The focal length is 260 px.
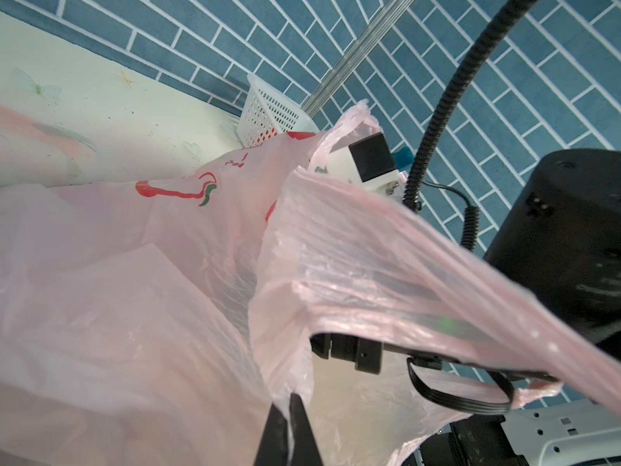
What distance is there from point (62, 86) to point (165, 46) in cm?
20.5

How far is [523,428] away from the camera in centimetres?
33.4

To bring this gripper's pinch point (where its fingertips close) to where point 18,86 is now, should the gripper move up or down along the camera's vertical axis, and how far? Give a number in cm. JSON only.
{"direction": "up", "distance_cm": 20.6}

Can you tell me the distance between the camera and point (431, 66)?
67.3 centimetres

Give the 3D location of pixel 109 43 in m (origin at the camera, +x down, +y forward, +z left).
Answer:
(-0.280, 0.402, 0.319)

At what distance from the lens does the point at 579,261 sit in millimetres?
105

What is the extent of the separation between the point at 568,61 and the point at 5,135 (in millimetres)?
867

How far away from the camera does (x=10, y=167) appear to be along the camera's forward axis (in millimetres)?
214

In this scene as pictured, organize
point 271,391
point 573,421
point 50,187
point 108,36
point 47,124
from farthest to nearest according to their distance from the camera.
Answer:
point 108,36 > point 573,421 > point 47,124 > point 50,187 > point 271,391

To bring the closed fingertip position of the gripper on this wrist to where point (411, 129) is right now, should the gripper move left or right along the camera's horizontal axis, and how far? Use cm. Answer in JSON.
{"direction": "right", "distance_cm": 25.8}

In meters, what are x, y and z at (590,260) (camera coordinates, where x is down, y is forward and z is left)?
(0.010, 0.103, -0.099)

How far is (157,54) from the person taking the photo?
454 mm

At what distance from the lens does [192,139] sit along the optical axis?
1.482ft

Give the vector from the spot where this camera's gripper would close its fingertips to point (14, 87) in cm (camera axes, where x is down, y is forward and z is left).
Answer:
(-20.2, 16.8, 30.7)

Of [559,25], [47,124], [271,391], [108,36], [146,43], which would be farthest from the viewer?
[559,25]

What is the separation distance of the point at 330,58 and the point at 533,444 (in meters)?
0.792

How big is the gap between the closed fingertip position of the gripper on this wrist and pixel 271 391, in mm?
13

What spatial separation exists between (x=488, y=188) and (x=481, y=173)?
35 mm

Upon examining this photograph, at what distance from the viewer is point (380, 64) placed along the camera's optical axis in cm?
72.6

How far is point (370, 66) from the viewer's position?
740mm

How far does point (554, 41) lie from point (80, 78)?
2.688ft

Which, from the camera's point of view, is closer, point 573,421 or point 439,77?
point 573,421

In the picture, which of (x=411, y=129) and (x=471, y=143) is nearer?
(x=471, y=143)

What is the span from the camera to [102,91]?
0.351 metres

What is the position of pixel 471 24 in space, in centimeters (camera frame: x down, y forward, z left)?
(-42.0, 63.1, -34.3)

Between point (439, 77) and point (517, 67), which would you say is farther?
point (439, 77)

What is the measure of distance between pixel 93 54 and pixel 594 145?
872 millimetres
